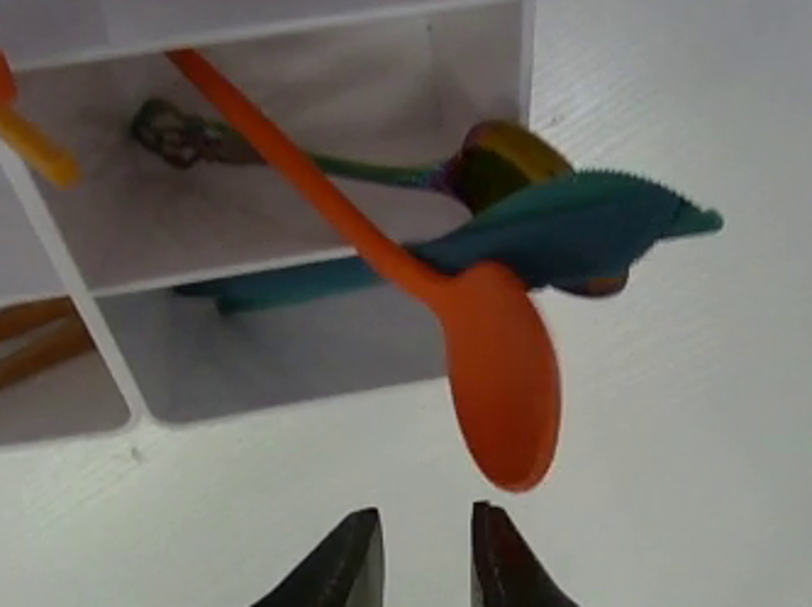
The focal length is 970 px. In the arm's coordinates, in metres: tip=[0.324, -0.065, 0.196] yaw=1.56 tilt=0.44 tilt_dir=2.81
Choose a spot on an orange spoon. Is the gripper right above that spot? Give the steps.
Orange spoon: at (501, 383)
Going straight down, the gripper lands at: (364, 226)
Offset right in the image ~ 0.016 m
Offset up in the image ~ 0.012 m (measured parallel to the ground, though from here the point appears below the landing spot)
Image right, in the arm's axes = (cos(yaw), sin(yaw)) = (cos(1.56), sin(1.56)) = (0.011, 1.000)
Image up, in the arm's axes = (-sin(yaw), cos(yaw)) = (-1.000, 0.011)
Move = offset right * image right + offset up * image up = 0.016 * (0.011, 1.000) + 0.012 * (-1.000, 0.011) = (-0.012, 0.016) m
Target = tip + move = (0.324, -0.065) + (-0.012, 0.016) = (0.312, -0.049) m
Distance to move = sqrt((-0.012)**2 + 0.016**2) = 0.02000 m
Lined up (within 0.02 m)? 0.02000 >= 0.02, so no
